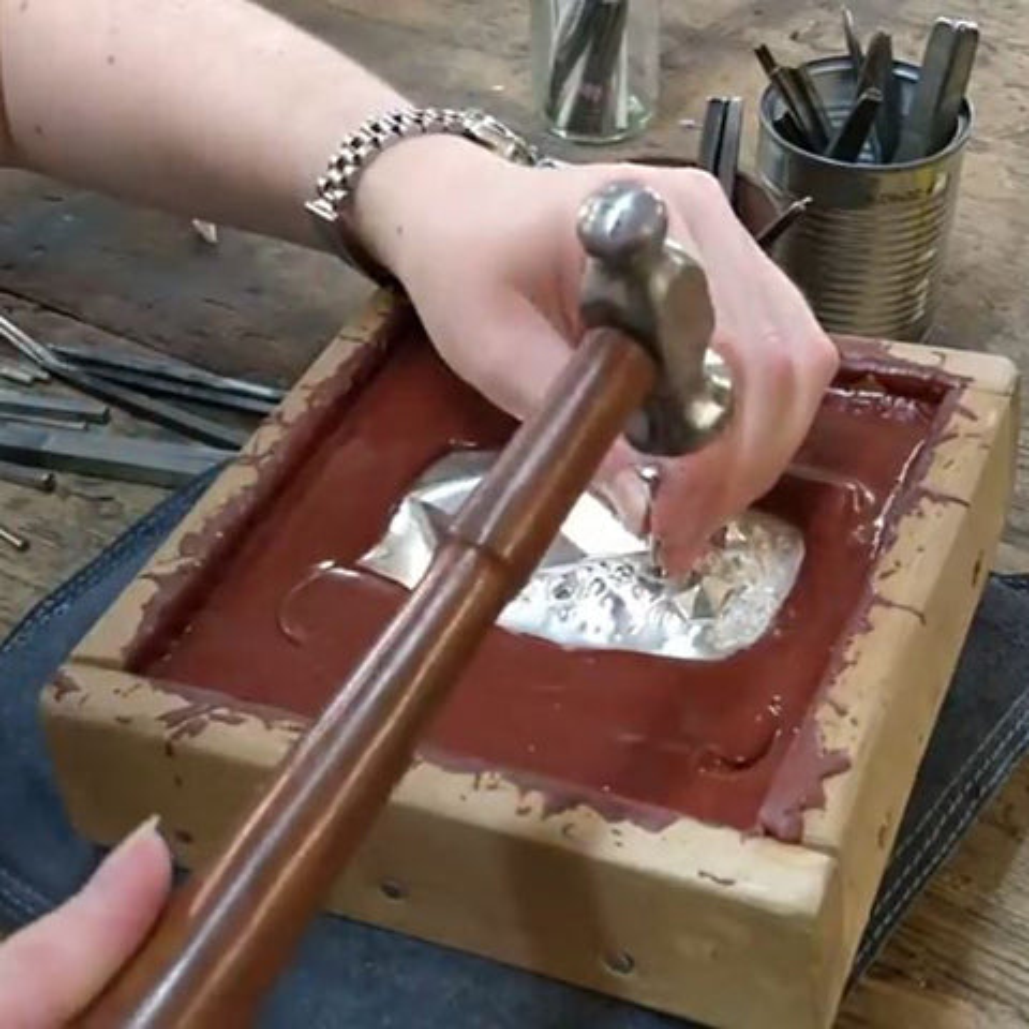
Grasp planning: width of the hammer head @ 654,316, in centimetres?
Somewhere near 3.0 cm.

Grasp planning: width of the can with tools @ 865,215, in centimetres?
Somewhere near 6.5 cm.

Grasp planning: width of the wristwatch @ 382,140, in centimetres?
Somewhere near 5.3 cm.

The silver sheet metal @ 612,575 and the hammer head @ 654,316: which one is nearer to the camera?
The nearer one is the hammer head.

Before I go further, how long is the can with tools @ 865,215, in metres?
Roughly 0.101 m.

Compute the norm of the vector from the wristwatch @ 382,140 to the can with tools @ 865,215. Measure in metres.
Looks like 0.178 m.

